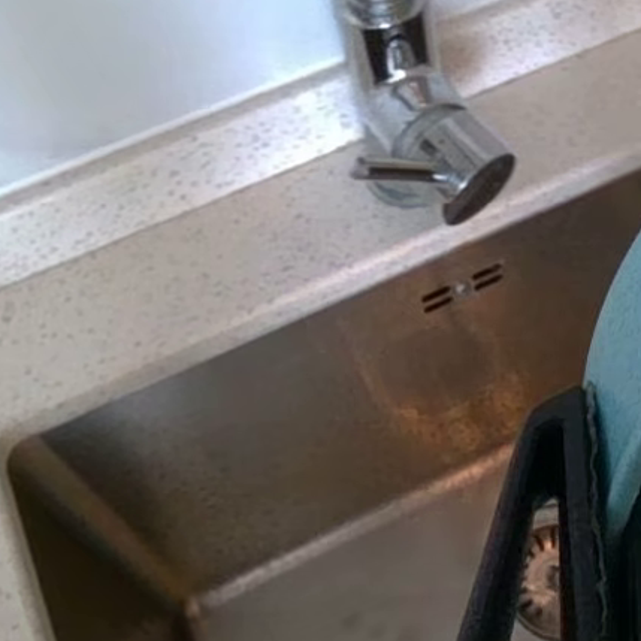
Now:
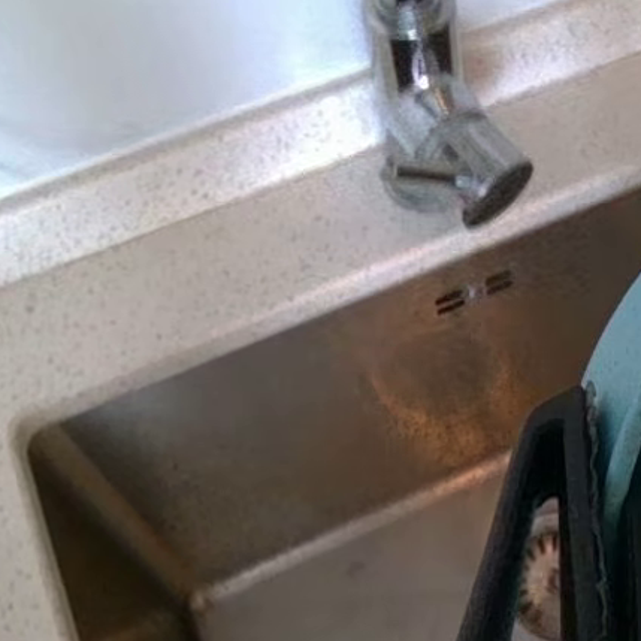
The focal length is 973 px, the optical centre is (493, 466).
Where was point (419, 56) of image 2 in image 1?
[393, 47]
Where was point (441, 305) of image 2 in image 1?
[428, 302]
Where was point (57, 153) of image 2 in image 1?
[27, 158]
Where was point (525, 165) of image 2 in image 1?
[506, 157]
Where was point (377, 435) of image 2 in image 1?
[368, 436]
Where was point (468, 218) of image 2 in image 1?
[450, 214]
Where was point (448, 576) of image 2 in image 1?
[447, 576]
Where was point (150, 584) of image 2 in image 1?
[141, 594]
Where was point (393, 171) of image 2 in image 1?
[365, 169]
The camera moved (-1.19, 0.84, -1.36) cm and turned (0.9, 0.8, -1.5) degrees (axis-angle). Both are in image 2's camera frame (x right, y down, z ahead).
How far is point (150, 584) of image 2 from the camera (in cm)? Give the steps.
In image 1: (141, 594)
Lens distortion: small
With the camera's turn undone = (141, 594) rotated by (-0.9, -0.8, 1.5) degrees = (121, 601)
Disparity in x = 121 - 150 = -29 px
Pixels from centre = 121 - 493 = -372 px
Depth = (focal length * move right - pixels from centre * move ahead) / disparity = (973 * (-1.19) - (-372) * (-1.36)) / (-29) = (-1157.87 - 505.92) / (-29) = -1663.79 / (-29) = 57.4 cm
